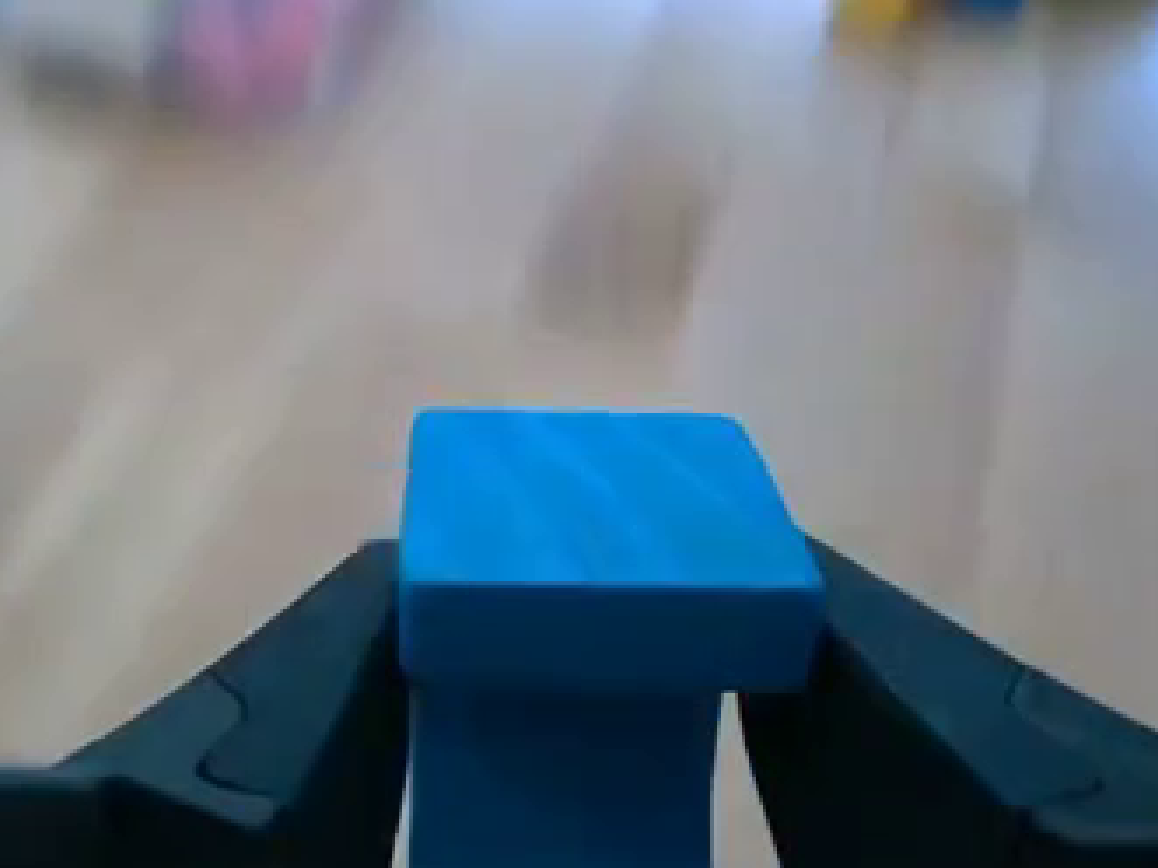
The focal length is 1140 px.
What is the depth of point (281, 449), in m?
0.313
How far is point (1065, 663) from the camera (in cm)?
27.7
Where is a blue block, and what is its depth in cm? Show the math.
Location: (603, 551)
Opposite edges: (400, 551), (806, 551)
Size in the image = 806 - 400 = 406 px
Actual size ≈ 3.0 cm
Depth = focal length × actual size / size in the image = 1140 × 3.0 / 406 = 8.4 cm
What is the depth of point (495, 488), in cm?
9.2
